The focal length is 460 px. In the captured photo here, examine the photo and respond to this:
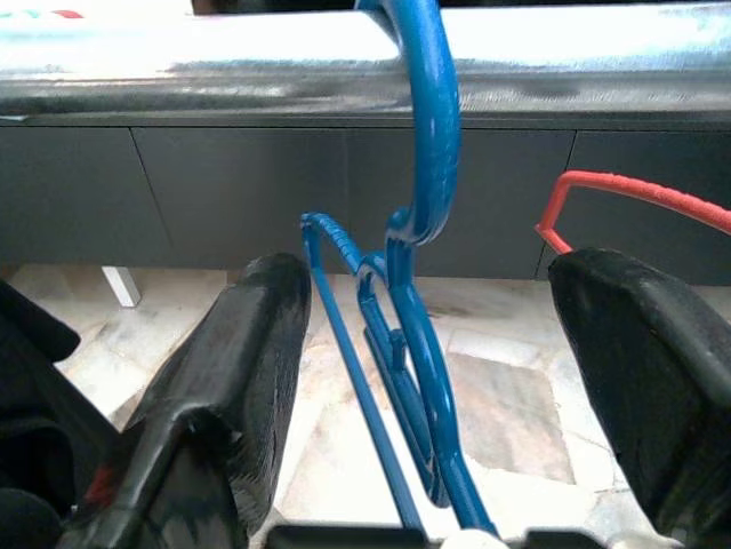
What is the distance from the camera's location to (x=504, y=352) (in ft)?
3.544

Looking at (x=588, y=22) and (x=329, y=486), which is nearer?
(x=588, y=22)

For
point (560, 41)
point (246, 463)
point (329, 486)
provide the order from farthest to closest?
1. point (329, 486)
2. point (560, 41)
3. point (246, 463)

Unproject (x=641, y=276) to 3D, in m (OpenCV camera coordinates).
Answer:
(0.045, 0.001, 0.074)

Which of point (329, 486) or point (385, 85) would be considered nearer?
point (385, 85)

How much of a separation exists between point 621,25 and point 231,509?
122 mm

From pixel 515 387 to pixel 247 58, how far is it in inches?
39.83

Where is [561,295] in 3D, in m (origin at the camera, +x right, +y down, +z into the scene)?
(0.041, 0.006, 0.096)

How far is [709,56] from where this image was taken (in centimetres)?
10.2

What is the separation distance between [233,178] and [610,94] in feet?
2.646

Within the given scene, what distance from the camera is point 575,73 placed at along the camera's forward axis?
0.342 ft

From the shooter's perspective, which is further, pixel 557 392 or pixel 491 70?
pixel 557 392

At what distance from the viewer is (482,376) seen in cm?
102.4

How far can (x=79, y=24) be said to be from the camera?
0.114m

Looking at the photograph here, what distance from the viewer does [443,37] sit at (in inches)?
3.14

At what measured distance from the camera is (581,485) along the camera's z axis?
2.735 ft

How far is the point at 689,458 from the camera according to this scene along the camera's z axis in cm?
6.1

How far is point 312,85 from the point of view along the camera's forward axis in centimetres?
11.0

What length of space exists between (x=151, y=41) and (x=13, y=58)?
36 millimetres

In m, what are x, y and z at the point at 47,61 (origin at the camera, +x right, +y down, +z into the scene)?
(-0.080, -0.051, 0.113)

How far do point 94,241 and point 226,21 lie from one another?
100.8 cm

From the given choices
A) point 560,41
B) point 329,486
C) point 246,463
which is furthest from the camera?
point 329,486

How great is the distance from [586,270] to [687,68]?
0.058 metres
